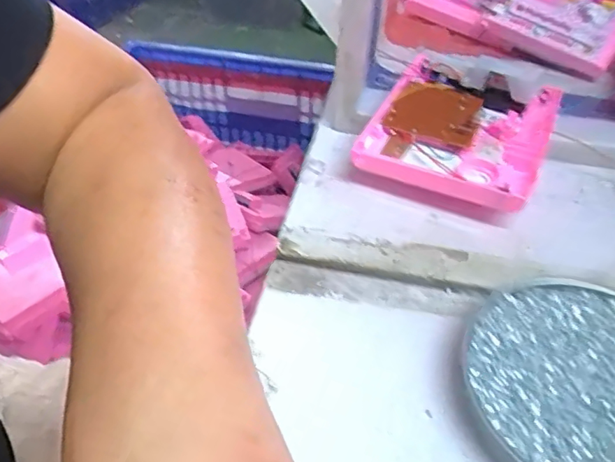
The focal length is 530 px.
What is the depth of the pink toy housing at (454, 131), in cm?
44.0
